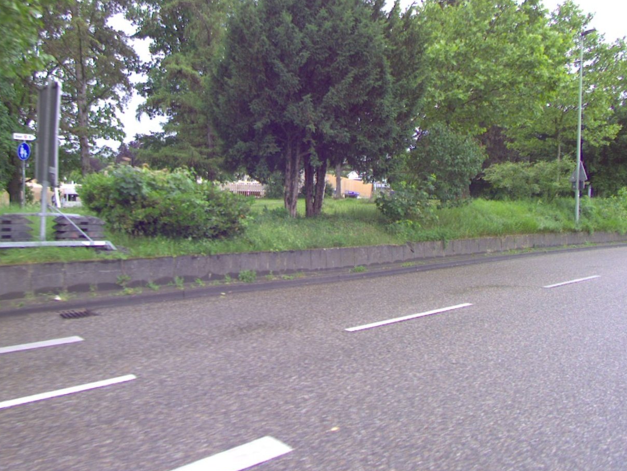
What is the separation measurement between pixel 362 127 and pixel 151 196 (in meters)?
6.03

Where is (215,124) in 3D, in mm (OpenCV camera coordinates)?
(-2734, -2976, 14017)

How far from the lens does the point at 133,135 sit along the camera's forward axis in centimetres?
3816

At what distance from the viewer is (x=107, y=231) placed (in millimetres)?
9409

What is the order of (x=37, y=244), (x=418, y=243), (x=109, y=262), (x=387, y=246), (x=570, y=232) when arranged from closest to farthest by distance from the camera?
(x=37, y=244), (x=109, y=262), (x=387, y=246), (x=418, y=243), (x=570, y=232)

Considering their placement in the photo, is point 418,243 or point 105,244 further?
point 418,243

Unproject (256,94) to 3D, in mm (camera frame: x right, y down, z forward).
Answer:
(-1607, -3792, 14063)

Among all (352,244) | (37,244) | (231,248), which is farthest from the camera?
(352,244)

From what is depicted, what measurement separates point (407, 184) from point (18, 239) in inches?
511

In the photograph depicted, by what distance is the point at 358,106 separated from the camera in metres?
13.3

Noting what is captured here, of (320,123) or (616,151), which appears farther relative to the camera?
(616,151)

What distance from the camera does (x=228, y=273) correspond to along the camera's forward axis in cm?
1002

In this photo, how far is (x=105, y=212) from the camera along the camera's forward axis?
385 inches

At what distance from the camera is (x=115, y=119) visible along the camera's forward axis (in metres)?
42.9

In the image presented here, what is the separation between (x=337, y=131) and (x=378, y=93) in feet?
4.59

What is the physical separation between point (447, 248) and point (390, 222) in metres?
1.84

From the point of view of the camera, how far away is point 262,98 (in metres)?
12.7

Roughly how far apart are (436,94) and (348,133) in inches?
204

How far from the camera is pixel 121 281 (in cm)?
843

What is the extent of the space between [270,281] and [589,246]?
16.7 m

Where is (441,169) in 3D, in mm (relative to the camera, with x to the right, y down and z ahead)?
(4304, -2180, 18062)

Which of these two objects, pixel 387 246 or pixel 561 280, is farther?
pixel 387 246

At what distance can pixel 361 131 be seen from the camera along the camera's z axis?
13.2 metres
